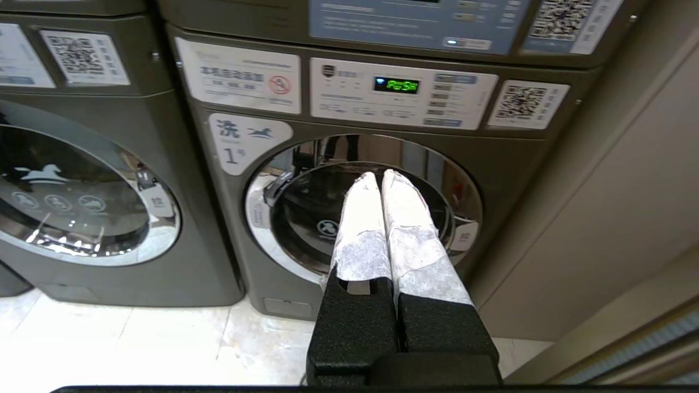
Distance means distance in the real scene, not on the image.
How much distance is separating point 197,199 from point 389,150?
480 mm

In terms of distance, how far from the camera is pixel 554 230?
77.4 cm

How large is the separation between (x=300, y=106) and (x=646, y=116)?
1.794ft

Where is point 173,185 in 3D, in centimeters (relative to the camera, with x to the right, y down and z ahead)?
(-39.6, -2.4, 77.8)

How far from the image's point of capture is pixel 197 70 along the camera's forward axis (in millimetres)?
549

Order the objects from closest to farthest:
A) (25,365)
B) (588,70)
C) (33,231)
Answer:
(588,70)
(33,231)
(25,365)

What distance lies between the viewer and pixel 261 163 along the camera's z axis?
68.2 cm

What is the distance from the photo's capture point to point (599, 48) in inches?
19.61

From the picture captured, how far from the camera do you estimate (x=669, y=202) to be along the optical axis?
0.690 metres

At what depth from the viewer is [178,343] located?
114.1 cm

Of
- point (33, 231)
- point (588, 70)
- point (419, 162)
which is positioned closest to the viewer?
point (588, 70)

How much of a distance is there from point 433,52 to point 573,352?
451mm

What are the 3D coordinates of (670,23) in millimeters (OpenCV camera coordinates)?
(425, -231, 475)

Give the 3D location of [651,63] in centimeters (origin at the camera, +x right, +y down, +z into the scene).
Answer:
(43.1, -19.2, 51.0)

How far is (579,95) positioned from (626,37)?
94 mm

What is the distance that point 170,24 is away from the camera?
0.512m

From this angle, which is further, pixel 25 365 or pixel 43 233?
pixel 25 365

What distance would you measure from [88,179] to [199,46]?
468mm

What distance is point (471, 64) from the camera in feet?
1.679

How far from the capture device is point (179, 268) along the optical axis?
1021 mm

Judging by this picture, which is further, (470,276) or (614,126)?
(470,276)

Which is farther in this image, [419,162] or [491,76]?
[419,162]

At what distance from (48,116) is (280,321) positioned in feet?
2.865
